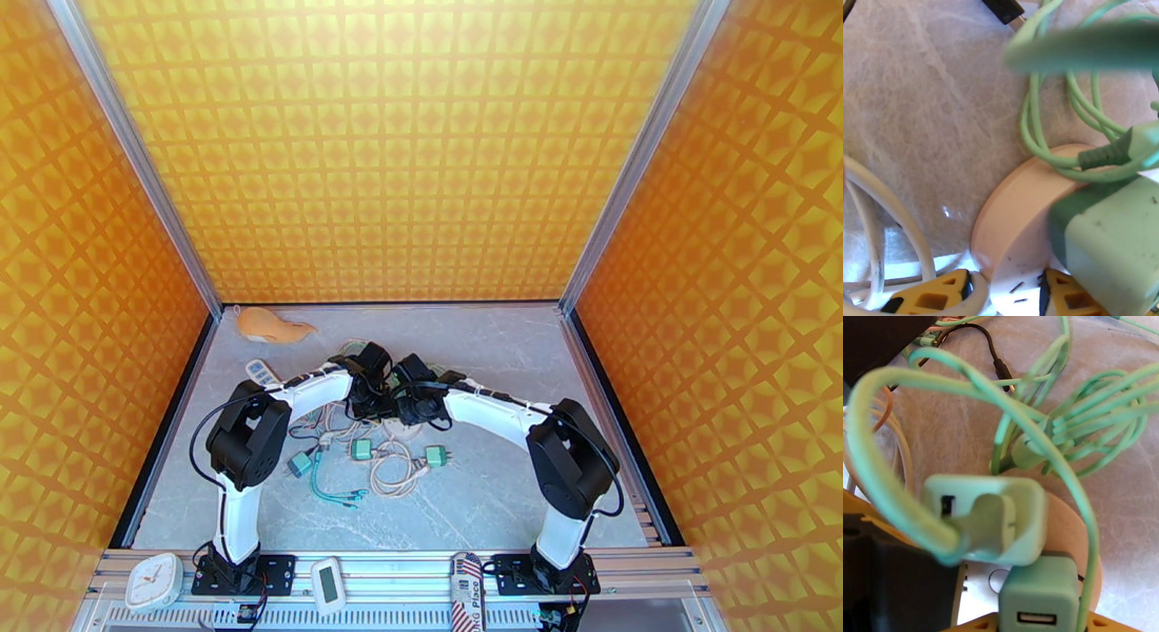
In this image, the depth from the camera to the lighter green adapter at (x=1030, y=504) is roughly 7 centimeters.
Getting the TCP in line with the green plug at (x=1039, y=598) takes 0 centimeters to the left and 3 centimeters up.
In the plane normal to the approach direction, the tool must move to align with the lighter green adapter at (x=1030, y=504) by 0 centimeters to the left and 5 centimeters up.
